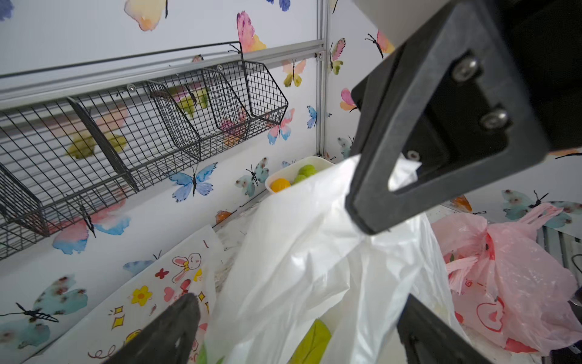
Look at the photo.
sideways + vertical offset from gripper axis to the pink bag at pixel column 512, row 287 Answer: right 348 millimeters, down 193 millimeters
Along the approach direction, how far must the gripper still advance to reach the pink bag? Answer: ~158 millimeters
